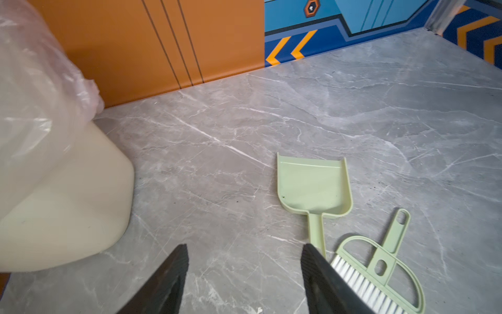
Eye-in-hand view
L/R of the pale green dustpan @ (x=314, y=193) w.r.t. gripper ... Right
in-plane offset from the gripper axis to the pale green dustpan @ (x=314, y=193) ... 130mm right / 115mm down
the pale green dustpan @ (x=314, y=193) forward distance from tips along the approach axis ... 191mm
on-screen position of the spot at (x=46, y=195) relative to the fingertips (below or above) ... Above
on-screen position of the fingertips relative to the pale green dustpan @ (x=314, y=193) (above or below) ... Below
